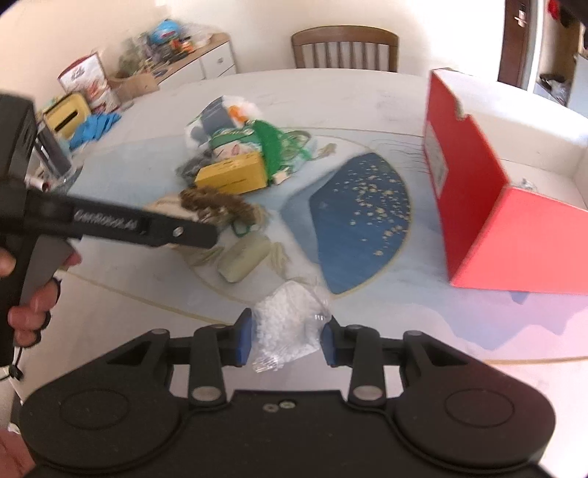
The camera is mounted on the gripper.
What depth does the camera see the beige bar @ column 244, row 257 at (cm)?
22.7 centimeters
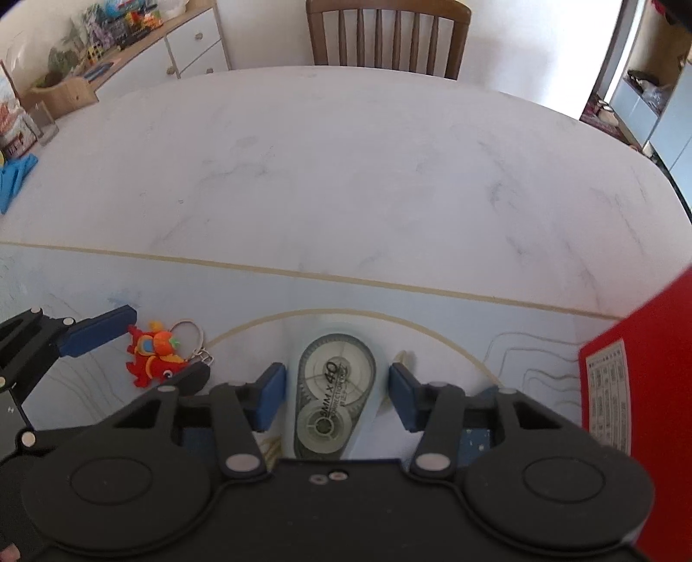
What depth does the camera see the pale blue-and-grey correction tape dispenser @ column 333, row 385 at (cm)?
12.7 centimeters
